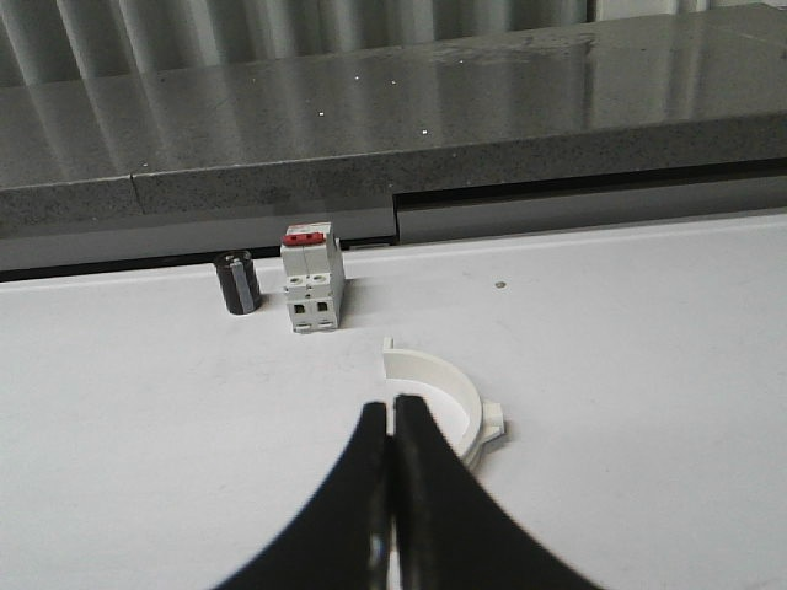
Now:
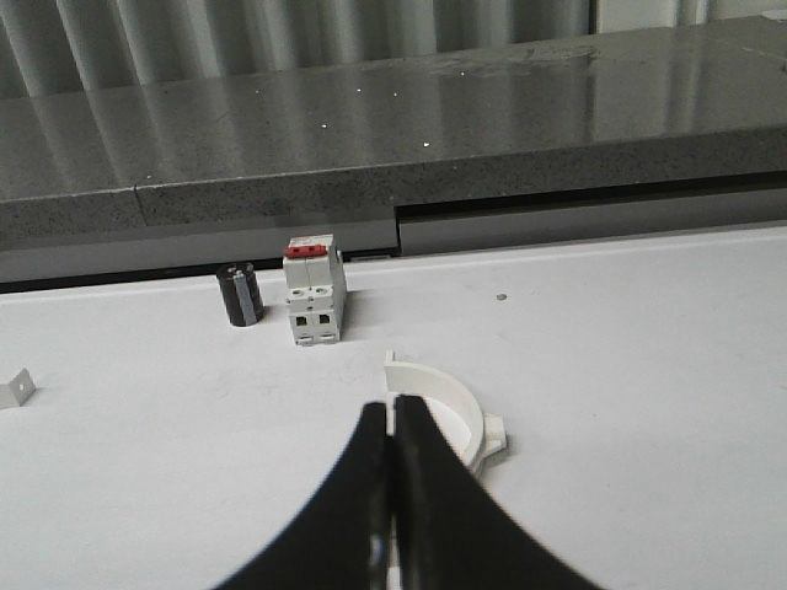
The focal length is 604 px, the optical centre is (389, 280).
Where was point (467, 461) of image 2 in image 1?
[466, 449]
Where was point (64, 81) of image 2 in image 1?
[61, 70]
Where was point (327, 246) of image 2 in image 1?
[325, 234]
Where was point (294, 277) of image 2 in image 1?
[292, 265]
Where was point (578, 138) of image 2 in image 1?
[577, 125]
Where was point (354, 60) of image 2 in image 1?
[353, 48]
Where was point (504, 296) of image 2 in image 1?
[503, 284]
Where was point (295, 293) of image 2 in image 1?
[293, 281]
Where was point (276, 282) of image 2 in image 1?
[273, 270]
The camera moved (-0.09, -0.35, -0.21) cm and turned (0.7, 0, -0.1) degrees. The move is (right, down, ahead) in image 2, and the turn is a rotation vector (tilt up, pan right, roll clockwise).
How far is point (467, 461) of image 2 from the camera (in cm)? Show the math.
Match in image 1: (466, 449)
Lens distortion: small
Without the rotation = (466, 449) rotated by (-0.7, 0, 0.1) degrees = (466, 457)
Shift in y = 457 - 461 = -4 px, too small to triangulate
Estimated depth ≈ 32.0 cm
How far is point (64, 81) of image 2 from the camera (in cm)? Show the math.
Match in image 1: (61, 70)
Lens distortion: small
Without the rotation = (61, 70) rotated by (-0.7, 0, 0.1) degrees = (63, 78)
Shift in y = 78 - 81 = -3 px, too small to triangulate
Estimated depth ≈ 110.5 cm
